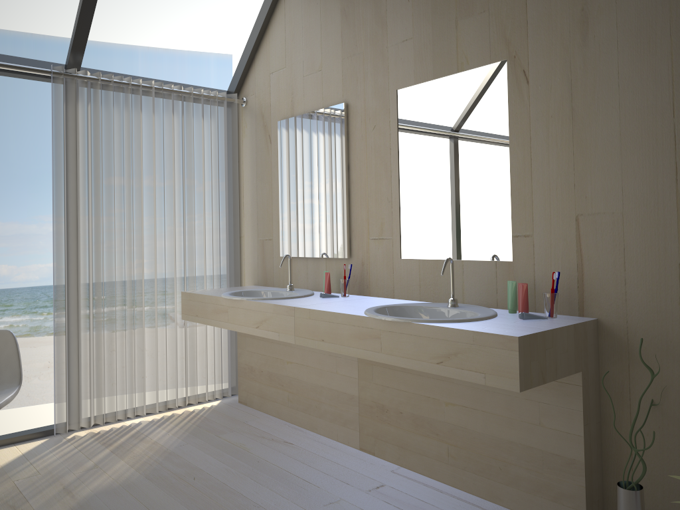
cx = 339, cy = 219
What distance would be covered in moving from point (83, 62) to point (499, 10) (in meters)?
12.5

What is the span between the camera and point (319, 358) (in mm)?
3275

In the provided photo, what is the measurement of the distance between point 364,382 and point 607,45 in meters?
1.89

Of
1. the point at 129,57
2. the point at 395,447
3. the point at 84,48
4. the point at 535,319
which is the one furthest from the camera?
the point at 129,57

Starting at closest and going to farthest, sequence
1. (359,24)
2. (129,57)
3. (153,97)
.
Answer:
(359,24) < (153,97) < (129,57)

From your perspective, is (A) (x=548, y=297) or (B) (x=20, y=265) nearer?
(A) (x=548, y=297)

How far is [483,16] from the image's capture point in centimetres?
261

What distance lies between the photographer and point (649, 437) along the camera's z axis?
2.07 m

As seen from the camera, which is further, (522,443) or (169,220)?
(169,220)

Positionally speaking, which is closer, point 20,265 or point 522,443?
point 522,443

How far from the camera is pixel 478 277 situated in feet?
8.61

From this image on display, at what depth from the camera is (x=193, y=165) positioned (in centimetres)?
384

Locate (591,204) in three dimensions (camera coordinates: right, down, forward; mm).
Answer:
(954, -56, 2230)

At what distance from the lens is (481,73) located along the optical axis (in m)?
2.62

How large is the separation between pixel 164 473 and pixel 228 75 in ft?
40.9

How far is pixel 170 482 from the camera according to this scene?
8.78 feet

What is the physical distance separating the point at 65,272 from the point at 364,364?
1757 millimetres

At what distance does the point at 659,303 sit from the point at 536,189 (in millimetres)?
630

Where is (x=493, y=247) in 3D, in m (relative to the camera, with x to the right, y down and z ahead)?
(0.67, 0.12, 2.57)

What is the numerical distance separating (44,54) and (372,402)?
40.9ft

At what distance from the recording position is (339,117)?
332cm

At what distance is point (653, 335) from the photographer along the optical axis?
2060mm

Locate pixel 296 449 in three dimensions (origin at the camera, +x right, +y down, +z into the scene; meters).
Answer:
(-0.23, 1.19, 3.06)
